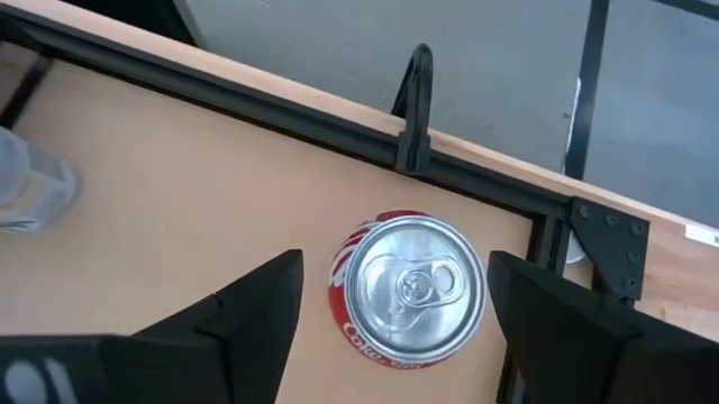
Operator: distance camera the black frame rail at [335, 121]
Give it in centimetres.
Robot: Approximately 26.5 centimetres.
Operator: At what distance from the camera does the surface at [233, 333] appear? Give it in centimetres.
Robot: Approximately 6.1 centimetres.
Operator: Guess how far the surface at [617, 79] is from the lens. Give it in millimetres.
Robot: Approximately 1123 millimetres.
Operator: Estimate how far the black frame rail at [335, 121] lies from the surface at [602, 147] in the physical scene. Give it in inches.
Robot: Approximately 42.3 inches.
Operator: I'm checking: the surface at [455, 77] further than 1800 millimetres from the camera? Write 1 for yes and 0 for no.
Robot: 0
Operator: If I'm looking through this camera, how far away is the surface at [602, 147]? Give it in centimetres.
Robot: Approximately 105.7 centimetres.
